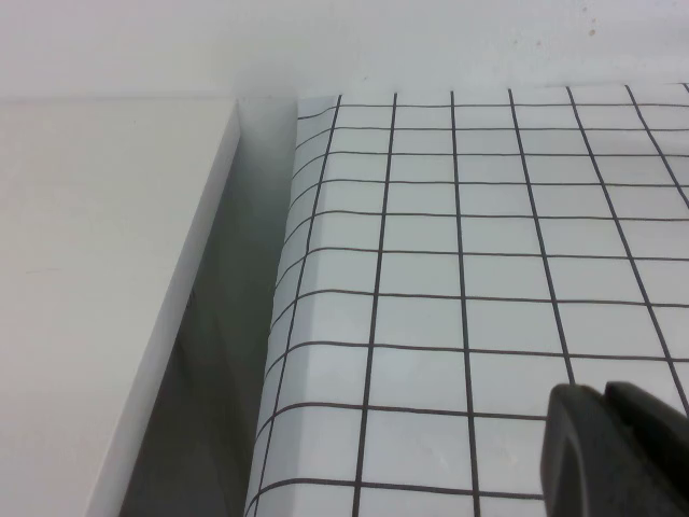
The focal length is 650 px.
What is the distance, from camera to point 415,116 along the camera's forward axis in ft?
1.745

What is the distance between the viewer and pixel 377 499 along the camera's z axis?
0.279m

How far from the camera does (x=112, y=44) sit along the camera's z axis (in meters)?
0.549

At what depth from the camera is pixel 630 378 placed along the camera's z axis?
1.049 ft

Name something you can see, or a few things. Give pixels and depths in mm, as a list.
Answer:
- white board (98, 270): 399 mm

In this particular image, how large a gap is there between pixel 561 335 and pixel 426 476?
112 mm

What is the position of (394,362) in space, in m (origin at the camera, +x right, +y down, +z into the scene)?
(0.028, 0.049, 0.336)

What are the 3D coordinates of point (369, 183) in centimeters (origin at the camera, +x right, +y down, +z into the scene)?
(2.1, -5.9, 46.1)

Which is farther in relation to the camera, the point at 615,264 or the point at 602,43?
the point at 602,43

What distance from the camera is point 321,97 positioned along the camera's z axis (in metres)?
0.574

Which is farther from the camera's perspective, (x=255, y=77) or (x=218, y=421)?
(x=218, y=421)

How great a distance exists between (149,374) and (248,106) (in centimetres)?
31.0

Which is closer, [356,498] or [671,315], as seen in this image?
[356,498]

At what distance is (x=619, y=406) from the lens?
0.100m

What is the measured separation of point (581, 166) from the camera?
1.525 ft

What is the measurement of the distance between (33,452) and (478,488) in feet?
0.658

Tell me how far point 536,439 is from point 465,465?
3.6 cm

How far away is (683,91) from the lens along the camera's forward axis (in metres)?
0.543
